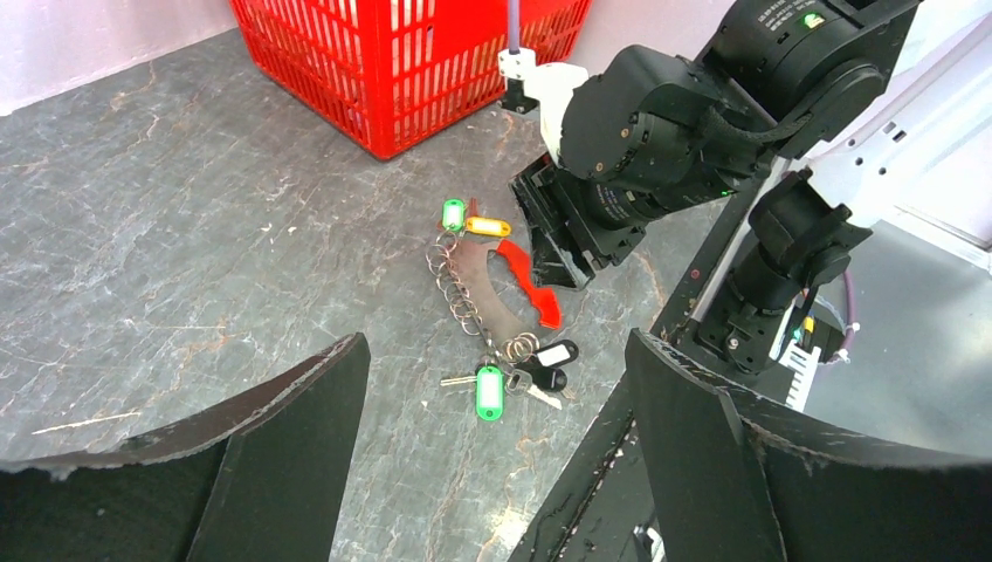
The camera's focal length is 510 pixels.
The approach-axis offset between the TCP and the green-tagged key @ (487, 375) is 13.8 centimeters.
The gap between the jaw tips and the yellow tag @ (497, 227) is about 39.2 centimeters.
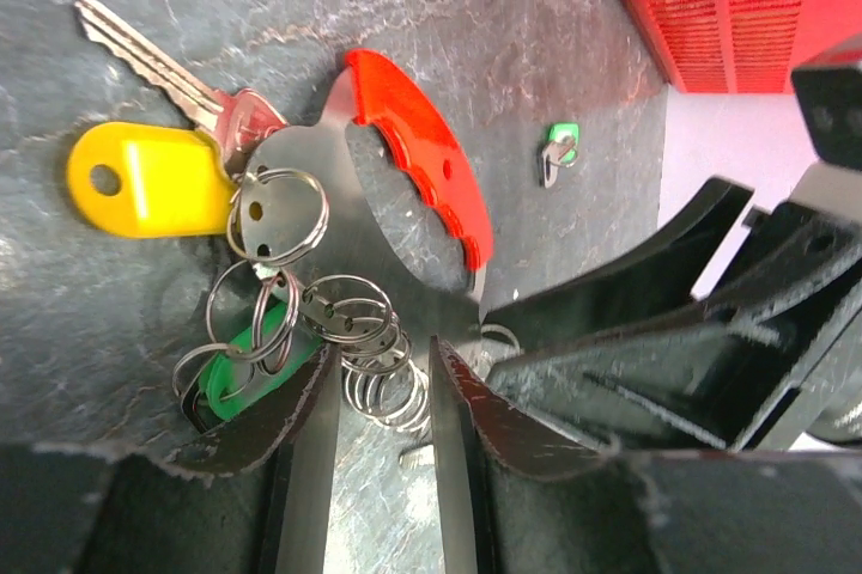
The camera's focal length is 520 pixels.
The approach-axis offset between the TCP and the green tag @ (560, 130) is 17.7 centimeters.
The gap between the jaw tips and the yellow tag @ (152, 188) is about 7.8 centimeters.
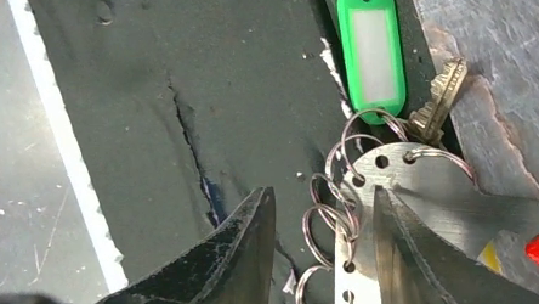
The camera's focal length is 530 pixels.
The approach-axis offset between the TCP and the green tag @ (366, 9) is 5.3 centimeters.
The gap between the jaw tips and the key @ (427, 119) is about 4.0 centimeters.
